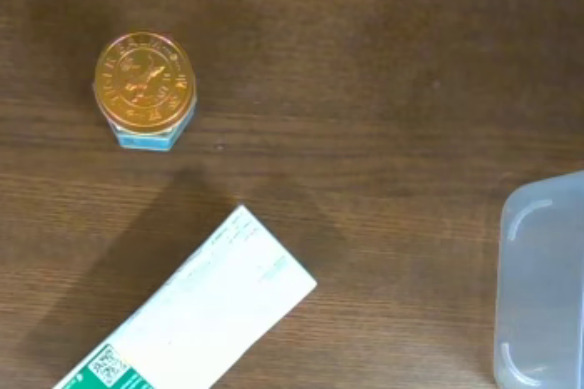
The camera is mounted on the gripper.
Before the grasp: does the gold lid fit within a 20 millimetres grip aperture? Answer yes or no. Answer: No.
